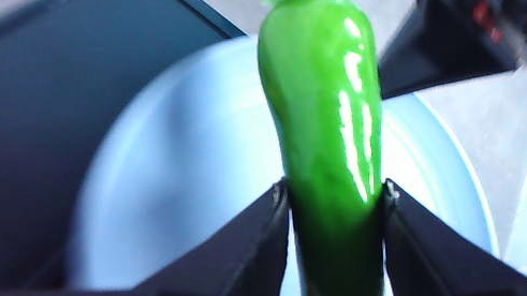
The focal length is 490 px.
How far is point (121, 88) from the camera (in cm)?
34.6
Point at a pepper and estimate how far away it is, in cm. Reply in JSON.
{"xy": [324, 119], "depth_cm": 11.1}
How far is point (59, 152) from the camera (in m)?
0.309
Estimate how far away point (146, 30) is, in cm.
37.9
